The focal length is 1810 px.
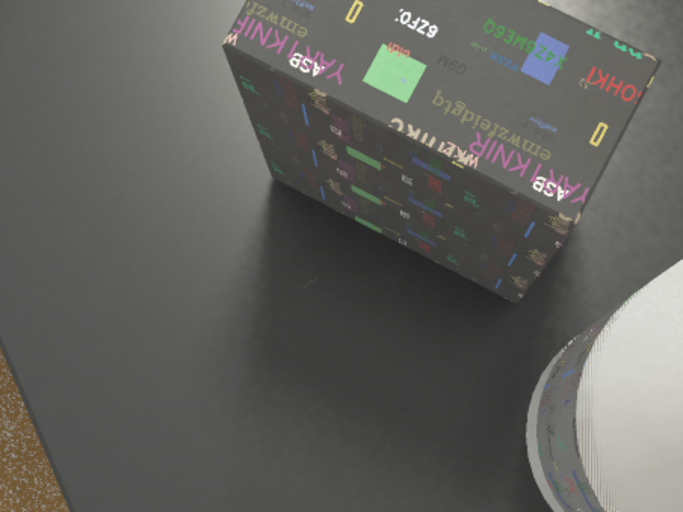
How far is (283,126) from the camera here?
47.0cm

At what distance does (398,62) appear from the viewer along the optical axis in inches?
15.83

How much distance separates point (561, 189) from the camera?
39.8 centimetres

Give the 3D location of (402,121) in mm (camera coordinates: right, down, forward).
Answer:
(13, -30, 400)

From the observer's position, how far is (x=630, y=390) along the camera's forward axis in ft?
1.226

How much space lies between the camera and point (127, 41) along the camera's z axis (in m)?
0.590

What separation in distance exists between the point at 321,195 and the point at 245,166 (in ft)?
0.108

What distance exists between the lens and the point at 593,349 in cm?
42.0

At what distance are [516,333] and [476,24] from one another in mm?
190

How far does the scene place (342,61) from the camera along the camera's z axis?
40.2 centimetres

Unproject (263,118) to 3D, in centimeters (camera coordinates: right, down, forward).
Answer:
(-2.0, -3.6, 47.5)

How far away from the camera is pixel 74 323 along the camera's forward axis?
579mm
